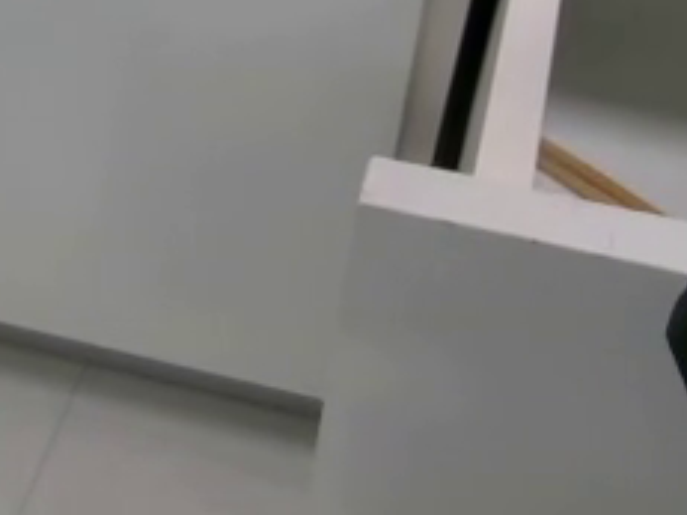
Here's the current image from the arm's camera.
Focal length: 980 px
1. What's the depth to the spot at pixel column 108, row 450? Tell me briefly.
That's 782 mm.
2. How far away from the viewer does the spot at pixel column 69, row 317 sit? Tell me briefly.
The spot at pixel column 69, row 317 sits about 705 mm away.
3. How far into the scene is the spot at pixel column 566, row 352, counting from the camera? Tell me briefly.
Around 273 mm.
